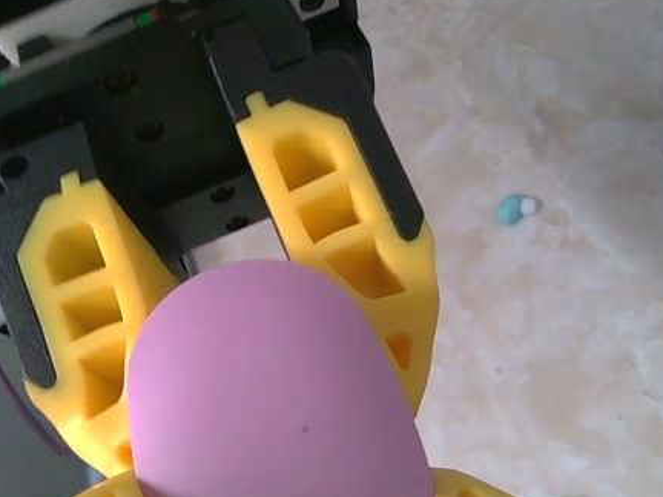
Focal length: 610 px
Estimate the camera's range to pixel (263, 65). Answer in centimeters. about 11.6 cm
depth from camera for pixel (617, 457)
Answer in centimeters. about 32.8 cm
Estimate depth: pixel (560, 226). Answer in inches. about 16.1 in
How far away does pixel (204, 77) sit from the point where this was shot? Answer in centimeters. about 13.0 cm
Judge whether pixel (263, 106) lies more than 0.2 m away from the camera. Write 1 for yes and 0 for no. 0
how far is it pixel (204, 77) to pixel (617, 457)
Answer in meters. about 0.307 m
